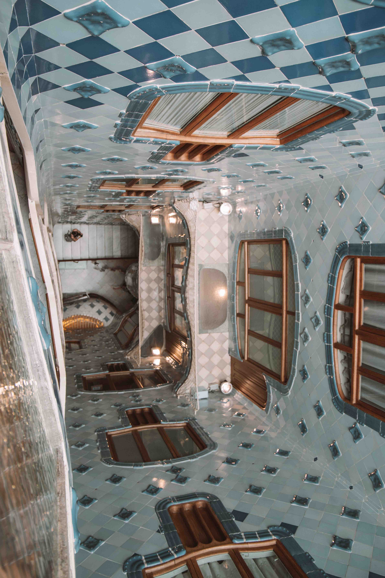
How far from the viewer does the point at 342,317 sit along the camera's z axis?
13.6 feet

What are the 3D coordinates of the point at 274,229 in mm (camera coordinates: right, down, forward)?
(1194, -857, 5328)

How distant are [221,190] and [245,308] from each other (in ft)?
6.80

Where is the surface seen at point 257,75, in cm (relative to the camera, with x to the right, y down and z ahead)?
(33, -108, 186)

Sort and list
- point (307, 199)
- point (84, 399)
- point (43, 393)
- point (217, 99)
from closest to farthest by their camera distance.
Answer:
point (43, 393)
point (217, 99)
point (307, 199)
point (84, 399)

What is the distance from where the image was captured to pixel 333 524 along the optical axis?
141 inches

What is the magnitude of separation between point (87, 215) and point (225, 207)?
15.1 feet

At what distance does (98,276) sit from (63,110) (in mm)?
11329

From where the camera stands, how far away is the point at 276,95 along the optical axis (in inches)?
83.6

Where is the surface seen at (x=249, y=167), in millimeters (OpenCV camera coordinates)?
(607, -1289, 3902)

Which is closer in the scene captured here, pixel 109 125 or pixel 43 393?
pixel 43 393

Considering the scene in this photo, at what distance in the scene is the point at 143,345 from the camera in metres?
9.02

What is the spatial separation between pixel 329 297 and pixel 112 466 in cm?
337

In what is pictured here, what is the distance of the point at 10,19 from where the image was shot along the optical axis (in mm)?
1288

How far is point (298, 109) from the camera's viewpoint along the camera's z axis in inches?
97.2

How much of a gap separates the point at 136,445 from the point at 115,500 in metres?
1.30

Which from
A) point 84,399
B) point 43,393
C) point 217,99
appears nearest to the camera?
point 43,393

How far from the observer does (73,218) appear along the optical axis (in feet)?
33.7

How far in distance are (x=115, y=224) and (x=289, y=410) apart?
9.62m

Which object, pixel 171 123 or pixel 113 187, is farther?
pixel 113 187

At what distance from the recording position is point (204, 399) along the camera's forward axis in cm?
654

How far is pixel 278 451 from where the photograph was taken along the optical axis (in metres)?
4.93

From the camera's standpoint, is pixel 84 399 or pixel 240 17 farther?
pixel 84 399
